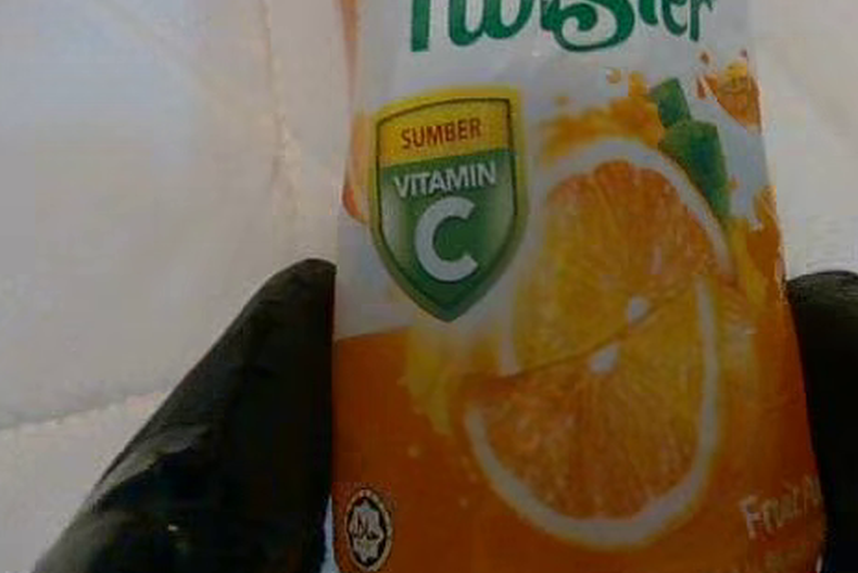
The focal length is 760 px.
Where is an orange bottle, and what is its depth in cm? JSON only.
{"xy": [577, 505], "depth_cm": 6.7}
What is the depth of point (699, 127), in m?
0.077
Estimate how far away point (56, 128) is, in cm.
10.8
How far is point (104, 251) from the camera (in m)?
0.107
